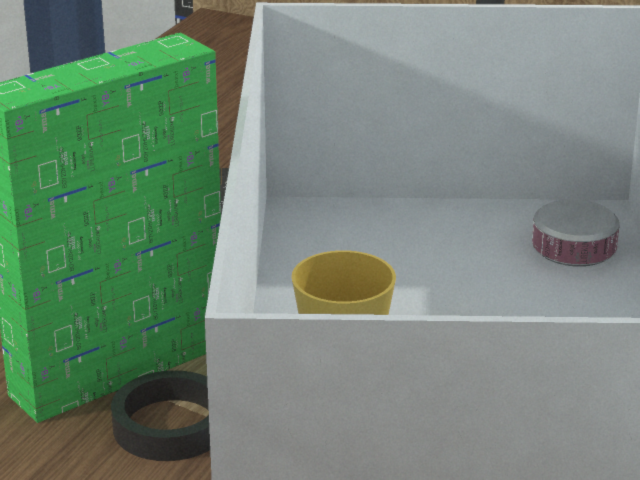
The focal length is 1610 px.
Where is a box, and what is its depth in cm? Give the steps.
Location: (106, 220)
Edge pixels: (110, 52), (110, 392)
Size in the image = 392 − 52 = 340 px
Physical size ≈ 29.9 cm
Depth = focal length × physical size / size in the image = 1610 × 29.9 / 340 = 141.6 cm
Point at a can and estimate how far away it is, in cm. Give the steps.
Location: (575, 232)
Edge pixels: (533, 229), (617, 235)
Size in the image = √((617 − 533)² + (235 − 229)²) = 84 px
Physical size ≈ 8.2 cm
Depth = focal length × physical size / size in the image = 1610 × 8.2 / 84 = 157.2 cm
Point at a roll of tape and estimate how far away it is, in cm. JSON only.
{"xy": [161, 438], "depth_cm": 130.8}
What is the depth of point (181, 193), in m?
1.36
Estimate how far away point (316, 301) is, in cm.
136.9
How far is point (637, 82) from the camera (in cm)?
164.7
